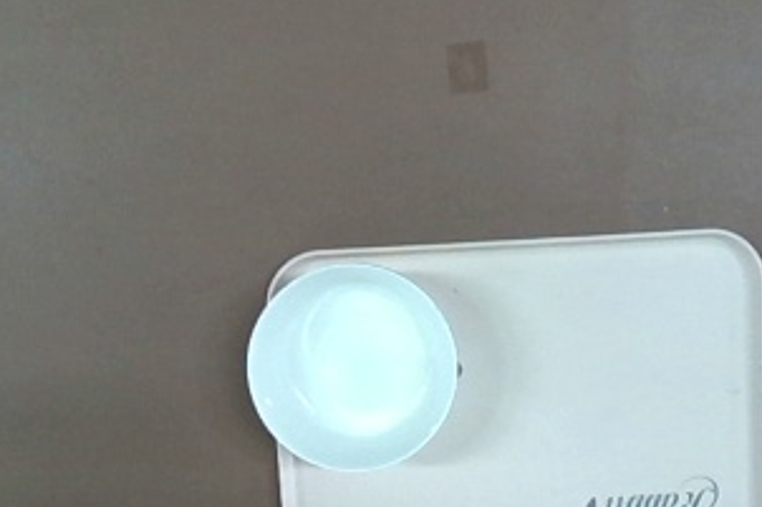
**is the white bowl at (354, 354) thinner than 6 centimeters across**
nope

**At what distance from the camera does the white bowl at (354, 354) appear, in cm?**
around 59.1 centimeters

